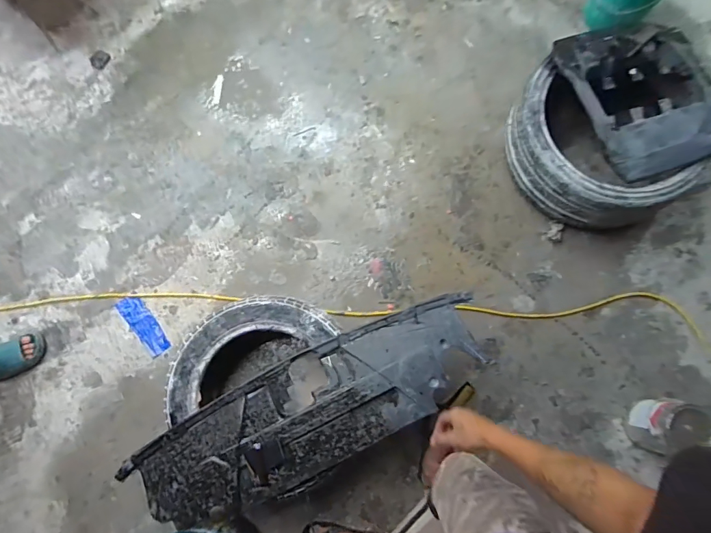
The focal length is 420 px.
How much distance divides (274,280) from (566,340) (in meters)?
1.040

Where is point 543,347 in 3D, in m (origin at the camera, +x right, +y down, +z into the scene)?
(0.651, 0.280, 1.443)

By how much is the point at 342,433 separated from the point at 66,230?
1.261 meters

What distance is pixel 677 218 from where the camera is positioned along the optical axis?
153.0cm

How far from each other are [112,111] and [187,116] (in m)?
0.294

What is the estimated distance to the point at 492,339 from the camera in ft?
4.774

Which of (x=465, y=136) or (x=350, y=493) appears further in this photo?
(x=465, y=136)

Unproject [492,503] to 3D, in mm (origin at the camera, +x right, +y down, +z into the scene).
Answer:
(230, 399, 692)

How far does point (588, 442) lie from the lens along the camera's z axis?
1384mm

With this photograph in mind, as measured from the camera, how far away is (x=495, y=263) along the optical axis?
151.1 centimetres

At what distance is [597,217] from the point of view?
140.9 centimetres

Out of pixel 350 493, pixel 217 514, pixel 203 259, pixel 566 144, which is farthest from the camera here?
pixel 566 144

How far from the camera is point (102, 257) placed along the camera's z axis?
5.133 ft

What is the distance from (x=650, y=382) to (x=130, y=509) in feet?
5.940

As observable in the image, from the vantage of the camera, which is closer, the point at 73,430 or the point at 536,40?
the point at 73,430

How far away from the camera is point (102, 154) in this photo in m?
1.661

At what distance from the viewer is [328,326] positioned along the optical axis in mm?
1266

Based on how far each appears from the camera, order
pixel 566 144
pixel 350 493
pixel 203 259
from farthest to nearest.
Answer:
pixel 566 144
pixel 203 259
pixel 350 493

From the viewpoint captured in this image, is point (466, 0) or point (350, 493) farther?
point (466, 0)

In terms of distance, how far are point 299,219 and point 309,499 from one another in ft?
3.147

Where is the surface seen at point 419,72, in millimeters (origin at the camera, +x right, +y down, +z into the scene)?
(256, -764, 1704)

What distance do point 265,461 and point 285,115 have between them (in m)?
1.222

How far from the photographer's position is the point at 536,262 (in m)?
1.515
